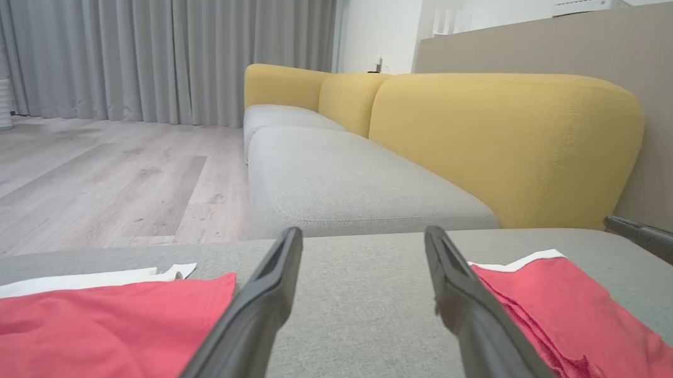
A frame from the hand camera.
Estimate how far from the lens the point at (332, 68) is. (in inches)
Roughly 137.6 in from the viewpoint.
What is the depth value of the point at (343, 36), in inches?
Looks like 123.4 in.
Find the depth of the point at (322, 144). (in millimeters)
That's 1120 mm.
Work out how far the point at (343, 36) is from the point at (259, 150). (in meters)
About 2.457 m apart.
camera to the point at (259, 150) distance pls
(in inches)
It's 44.2 in away.
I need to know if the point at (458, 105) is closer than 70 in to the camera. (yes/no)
yes
